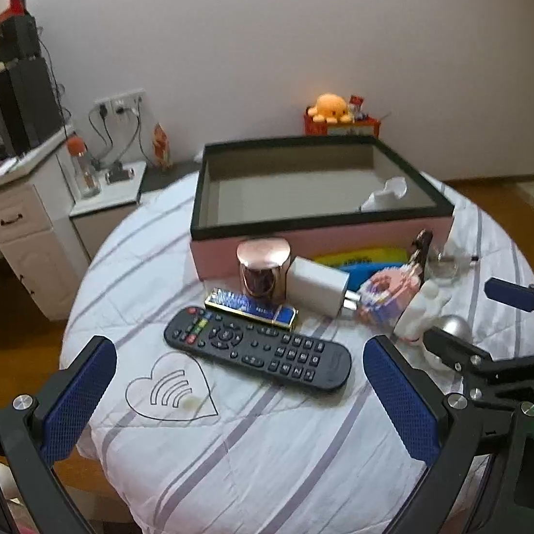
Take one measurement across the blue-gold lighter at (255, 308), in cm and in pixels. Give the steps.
Actual span ≈ 7.7 cm
Opposite edges: (208, 295), (294, 320)
Span in pixels = √((294 - 208)² + (320 - 295)²) = 90 px
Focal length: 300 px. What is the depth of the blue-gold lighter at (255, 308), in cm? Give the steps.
Distance = focal length · actual span / span in pixels = 300 · 7.7 / 90 = 25.7 cm
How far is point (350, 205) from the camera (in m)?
0.36
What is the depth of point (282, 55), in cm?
112.9
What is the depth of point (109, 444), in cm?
16.9
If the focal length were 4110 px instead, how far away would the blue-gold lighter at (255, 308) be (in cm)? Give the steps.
Distance = focal length · actual span / span in pixels = 4110 · 7.7 / 90 = 351.6 cm
